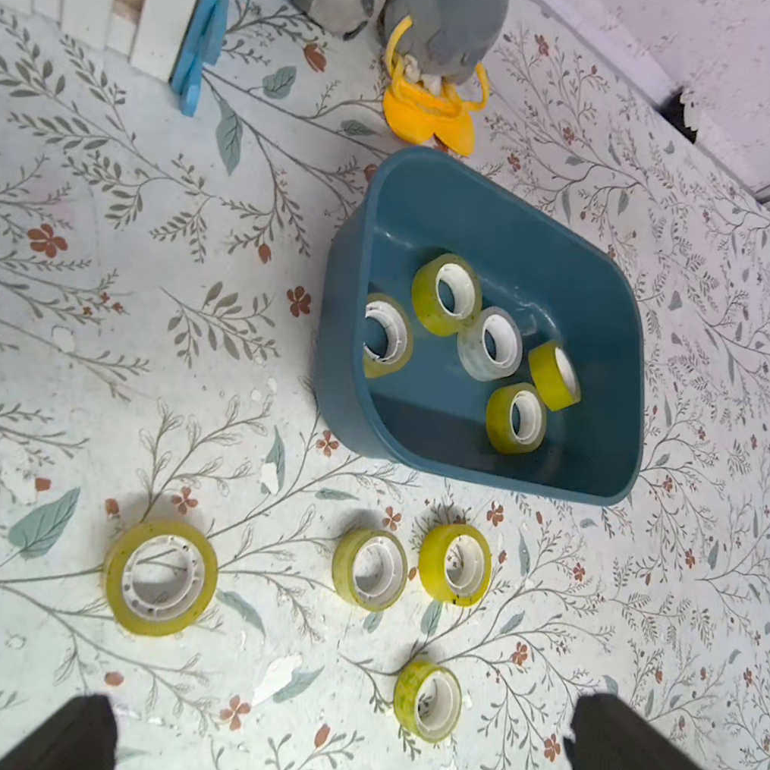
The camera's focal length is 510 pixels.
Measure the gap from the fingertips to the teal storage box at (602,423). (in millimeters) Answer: The fingertips are 357 mm from the teal storage box at (602,423).
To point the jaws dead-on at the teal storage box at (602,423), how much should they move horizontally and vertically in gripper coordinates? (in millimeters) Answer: Aligning the claw with the teal storage box at (602,423) in the tool frame takes 189 mm to the right and 82 mm down.
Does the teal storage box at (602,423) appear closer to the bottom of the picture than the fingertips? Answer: No.
